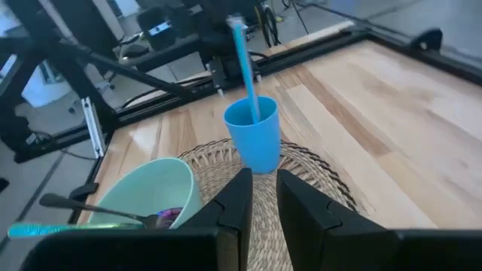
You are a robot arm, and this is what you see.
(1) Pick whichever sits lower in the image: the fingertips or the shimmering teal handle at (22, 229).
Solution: The shimmering teal handle at (22, 229)
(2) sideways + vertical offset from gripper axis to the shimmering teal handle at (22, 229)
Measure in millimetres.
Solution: Left 267 mm, down 145 mm
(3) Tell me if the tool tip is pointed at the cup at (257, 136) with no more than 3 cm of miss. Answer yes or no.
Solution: No
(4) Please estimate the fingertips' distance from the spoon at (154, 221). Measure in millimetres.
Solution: 261 mm
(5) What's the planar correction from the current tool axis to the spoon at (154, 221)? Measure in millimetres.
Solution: Left 127 mm, down 160 mm
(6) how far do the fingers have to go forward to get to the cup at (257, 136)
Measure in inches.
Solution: 8.3 in
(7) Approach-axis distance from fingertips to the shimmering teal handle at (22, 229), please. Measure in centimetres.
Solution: 12.8 cm
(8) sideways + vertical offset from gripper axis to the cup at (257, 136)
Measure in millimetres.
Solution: Right 7 mm, down 60 mm
